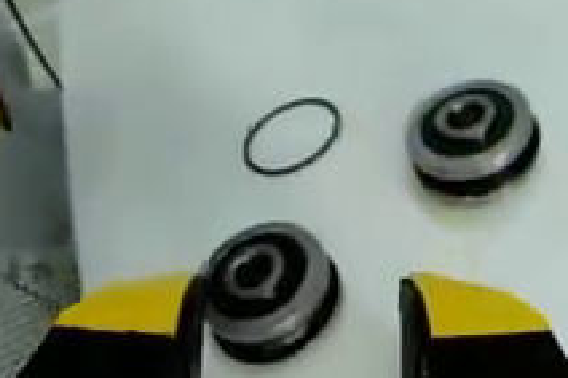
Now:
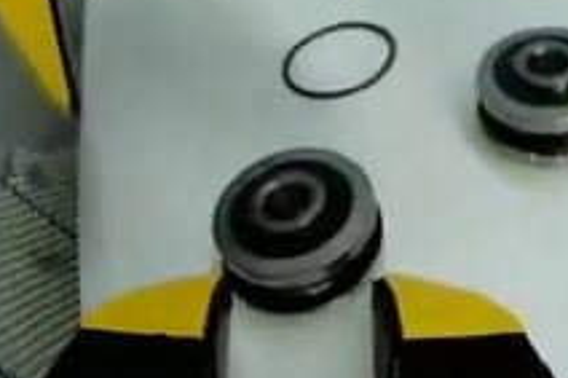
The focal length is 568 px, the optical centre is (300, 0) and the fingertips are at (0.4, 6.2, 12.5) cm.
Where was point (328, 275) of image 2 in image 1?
[295, 327]
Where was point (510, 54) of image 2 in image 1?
[432, 115]
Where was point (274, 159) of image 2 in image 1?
[241, 236]
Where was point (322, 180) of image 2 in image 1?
[281, 250]
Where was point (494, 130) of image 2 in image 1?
[428, 182]
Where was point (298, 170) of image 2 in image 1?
[261, 243]
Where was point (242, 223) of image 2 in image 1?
[218, 293]
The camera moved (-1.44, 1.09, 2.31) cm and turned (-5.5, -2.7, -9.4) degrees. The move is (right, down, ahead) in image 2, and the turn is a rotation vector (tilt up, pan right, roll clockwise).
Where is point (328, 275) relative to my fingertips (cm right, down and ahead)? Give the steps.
Match in image 1: (295, 327)
Lens distortion: too large to triangulate
Depth ≈ 11.8 cm
Right of the camera ≈ 0.6 cm
Down from the camera ≈ 6.2 cm
Offset = (right, down, depth) − fingertips = (0.6, 6.2, 11.8) − (0.4, 6.2, 12.5) = (0.2, 0.0, -0.7) cm
Between the fingers? yes
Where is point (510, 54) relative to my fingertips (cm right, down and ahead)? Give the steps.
Match in image 1: (432, 115)
Lens distortion: too large to triangulate
Depth ≈ 16.0 cm
Right of the camera ≈ 6.2 cm
Down from the camera ≈ 1.6 cm
Offset = (right, down, depth) − fingertips = (6.2, 1.6, 16.0) − (0.4, 6.2, 12.5) = (5.8, -4.6, 3.5) cm
Between the fingers? no
